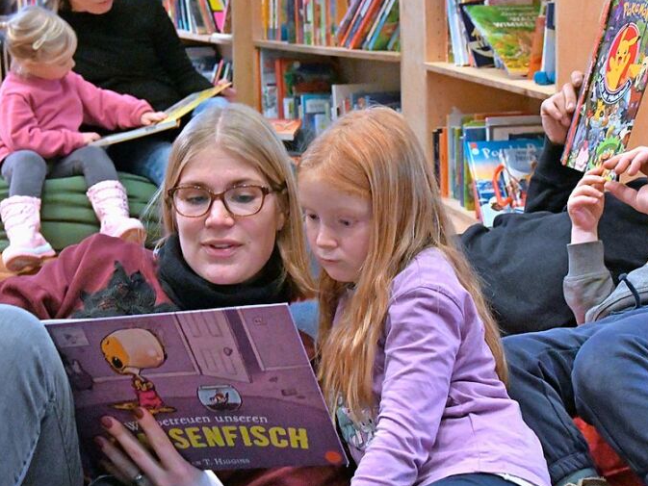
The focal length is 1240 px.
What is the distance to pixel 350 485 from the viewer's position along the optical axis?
57.8 inches

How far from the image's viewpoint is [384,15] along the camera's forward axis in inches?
161

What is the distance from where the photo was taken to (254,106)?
4.93 m

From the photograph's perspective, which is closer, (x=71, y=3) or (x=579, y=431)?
(x=579, y=431)

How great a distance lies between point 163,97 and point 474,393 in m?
2.95

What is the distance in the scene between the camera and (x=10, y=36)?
378cm

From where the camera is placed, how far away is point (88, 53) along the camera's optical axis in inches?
166

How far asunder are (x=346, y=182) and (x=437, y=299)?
7.2 inches

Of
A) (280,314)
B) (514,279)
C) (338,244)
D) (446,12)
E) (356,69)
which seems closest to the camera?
(280,314)

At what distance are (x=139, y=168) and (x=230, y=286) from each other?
2460 mm

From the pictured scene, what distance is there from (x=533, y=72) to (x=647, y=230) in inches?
41.9

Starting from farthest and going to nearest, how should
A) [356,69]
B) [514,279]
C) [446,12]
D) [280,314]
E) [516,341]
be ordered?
[356,69], [446,12], [514,279], [516,341], [280,314]

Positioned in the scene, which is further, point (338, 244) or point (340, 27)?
point (340, 27)

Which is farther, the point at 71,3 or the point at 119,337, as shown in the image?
the point at 71,3

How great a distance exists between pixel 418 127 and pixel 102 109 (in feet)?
3.44

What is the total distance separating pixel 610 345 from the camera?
1.73 metres

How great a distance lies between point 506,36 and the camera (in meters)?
3.32

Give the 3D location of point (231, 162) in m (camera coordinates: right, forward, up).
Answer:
(-0.12, 1.67, 0.11)

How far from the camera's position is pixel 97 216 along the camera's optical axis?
3.82 m

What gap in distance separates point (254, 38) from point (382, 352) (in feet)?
11.5

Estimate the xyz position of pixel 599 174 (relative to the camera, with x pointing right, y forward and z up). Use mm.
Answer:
(468, 2093, 116)

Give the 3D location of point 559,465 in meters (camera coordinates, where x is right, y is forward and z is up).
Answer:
(0.34, 1.75, -0.32)

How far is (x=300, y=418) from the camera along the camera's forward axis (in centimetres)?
142
